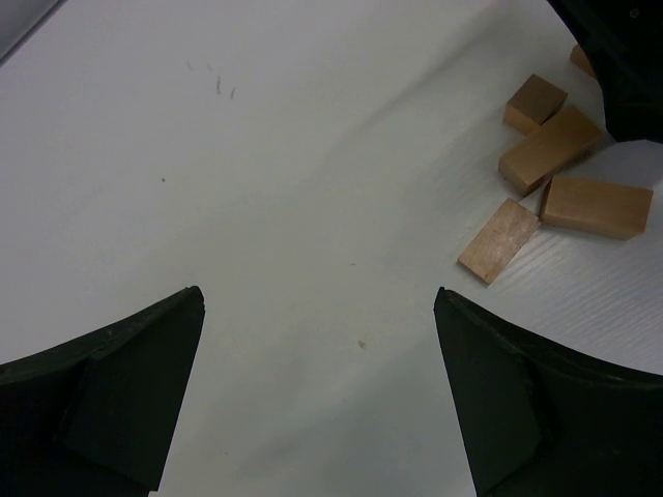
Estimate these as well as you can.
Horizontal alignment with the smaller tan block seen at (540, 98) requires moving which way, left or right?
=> Right
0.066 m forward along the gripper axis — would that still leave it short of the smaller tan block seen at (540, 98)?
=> Yes
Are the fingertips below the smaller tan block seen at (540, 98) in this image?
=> Yes
